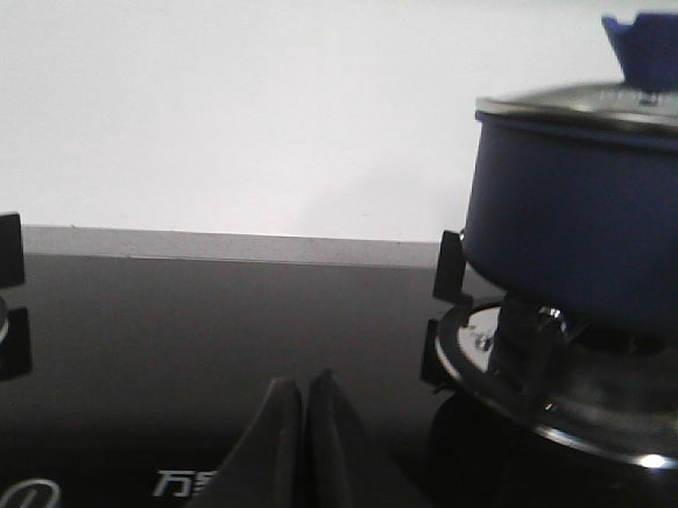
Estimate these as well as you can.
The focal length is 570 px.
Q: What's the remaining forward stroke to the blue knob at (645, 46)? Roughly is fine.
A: 19 centimetres.
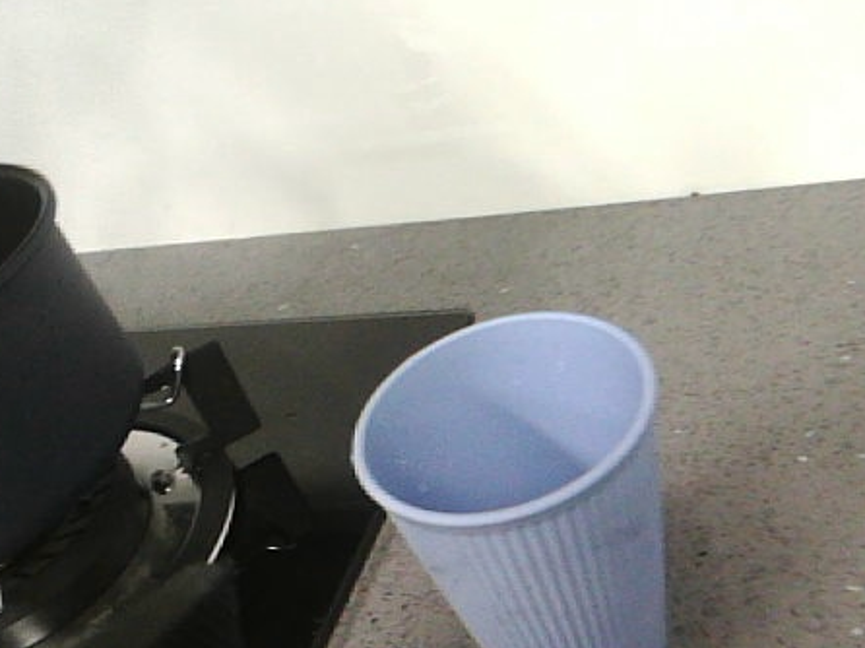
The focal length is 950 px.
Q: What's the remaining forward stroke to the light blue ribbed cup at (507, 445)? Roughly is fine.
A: 17 centimetres.
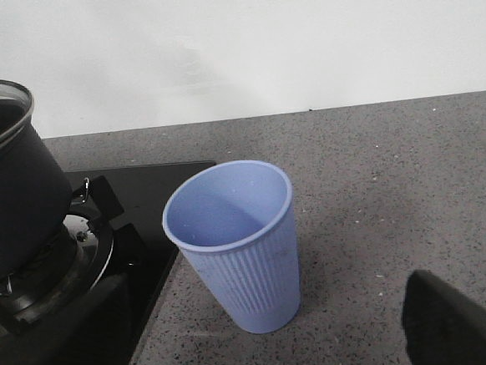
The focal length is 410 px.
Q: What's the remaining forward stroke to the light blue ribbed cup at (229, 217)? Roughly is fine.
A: 17 centimetres.
